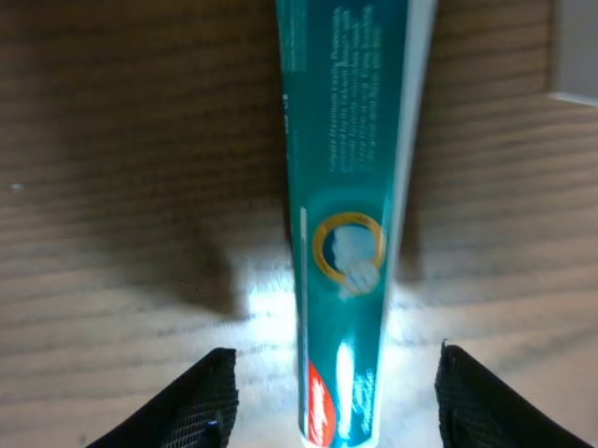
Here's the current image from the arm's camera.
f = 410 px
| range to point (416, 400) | 12.2 centimetres. |
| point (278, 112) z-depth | 8.8 centimetres. |
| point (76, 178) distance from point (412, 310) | 8.9 centimetres. |
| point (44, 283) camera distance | 10.3 centimetres. |
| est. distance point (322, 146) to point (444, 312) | 6.5 centimetres. |
